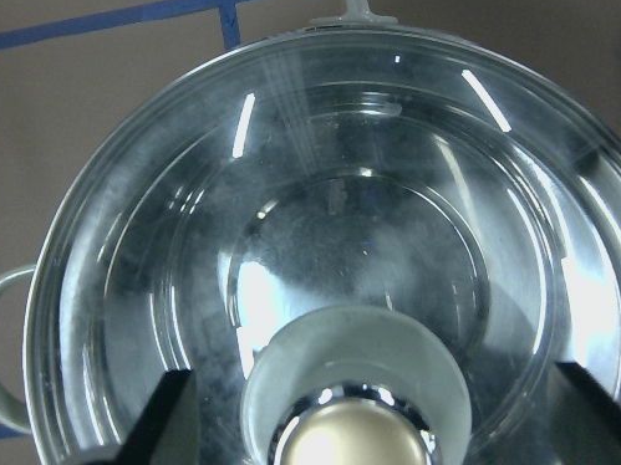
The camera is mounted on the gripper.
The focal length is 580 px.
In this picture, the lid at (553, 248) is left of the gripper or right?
right
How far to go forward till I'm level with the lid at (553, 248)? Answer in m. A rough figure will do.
0.09 m
